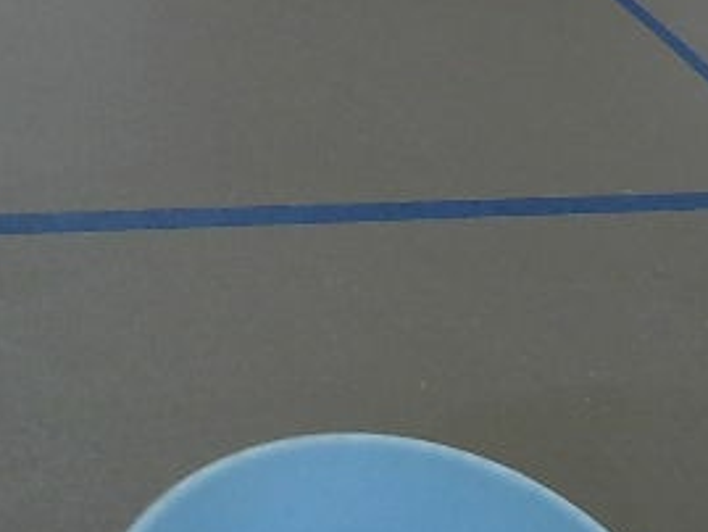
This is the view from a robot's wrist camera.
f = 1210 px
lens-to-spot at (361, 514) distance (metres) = 0.179
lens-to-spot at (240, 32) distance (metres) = 0.478
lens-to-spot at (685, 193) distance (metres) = 0.438
